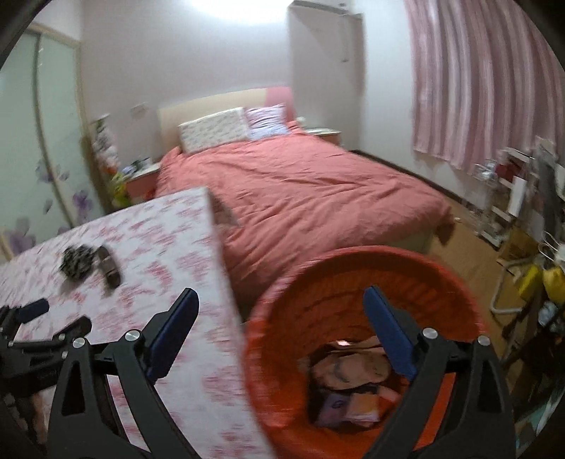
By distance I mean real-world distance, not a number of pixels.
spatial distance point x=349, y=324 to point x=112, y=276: 39.4 centimeters.
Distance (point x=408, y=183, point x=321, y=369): 103.7 centimeters.
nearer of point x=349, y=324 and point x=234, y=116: Point x=349, y=324.
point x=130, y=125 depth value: 164.9 centimeters.
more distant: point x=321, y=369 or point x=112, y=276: Point x=321, y=369.
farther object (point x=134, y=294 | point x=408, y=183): Point x=408, y=183.
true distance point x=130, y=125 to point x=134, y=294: 229.2 centimeters.
